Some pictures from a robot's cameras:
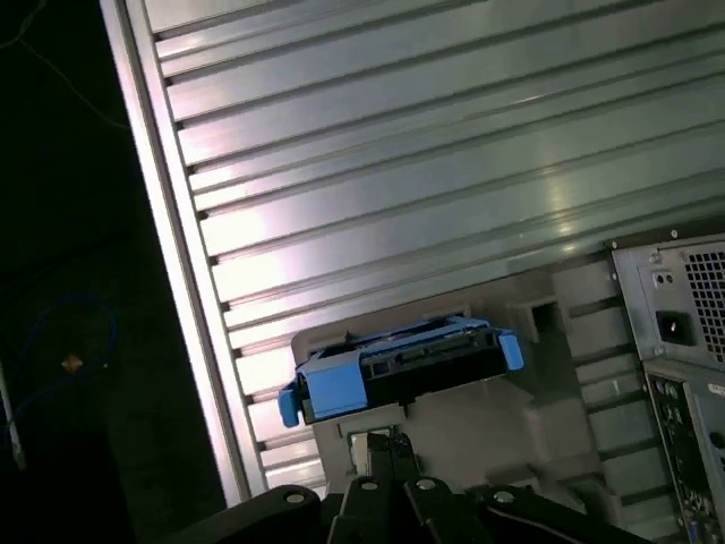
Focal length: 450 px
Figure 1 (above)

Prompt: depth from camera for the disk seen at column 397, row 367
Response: 21.6 centimetres

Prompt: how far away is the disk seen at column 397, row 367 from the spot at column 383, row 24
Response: 30.6 centimetres

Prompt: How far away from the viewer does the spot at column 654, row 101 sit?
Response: 37.4 centimetres

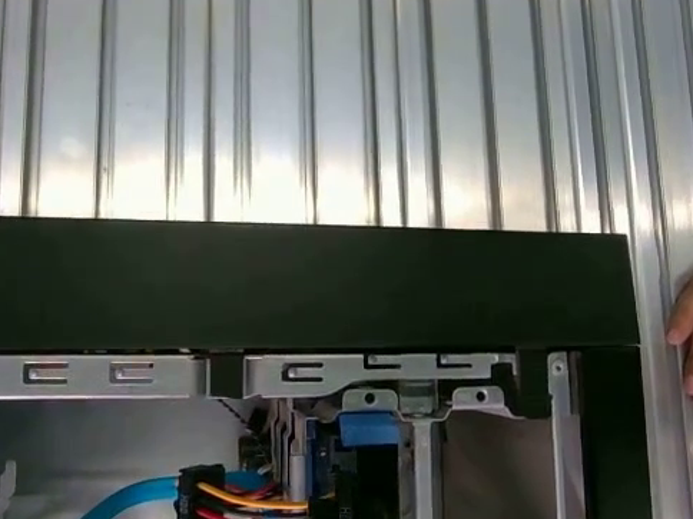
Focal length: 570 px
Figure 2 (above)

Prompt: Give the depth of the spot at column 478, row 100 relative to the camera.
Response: 38.1 centimetres

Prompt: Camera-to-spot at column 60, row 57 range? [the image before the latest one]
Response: 124.7 centimetres

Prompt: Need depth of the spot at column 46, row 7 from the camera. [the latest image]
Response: 33.1 centimetres

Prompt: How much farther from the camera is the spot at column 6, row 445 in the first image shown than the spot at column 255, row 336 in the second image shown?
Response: 84.5 centimetres

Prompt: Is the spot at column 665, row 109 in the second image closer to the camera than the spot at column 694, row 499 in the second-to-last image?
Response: No

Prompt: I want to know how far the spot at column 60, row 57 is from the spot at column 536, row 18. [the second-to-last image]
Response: 138.4 centimetres

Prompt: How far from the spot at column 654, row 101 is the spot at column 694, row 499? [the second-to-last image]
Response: 31.7 centimetres

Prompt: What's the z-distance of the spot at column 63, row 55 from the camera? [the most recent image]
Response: 32.8 centimetres

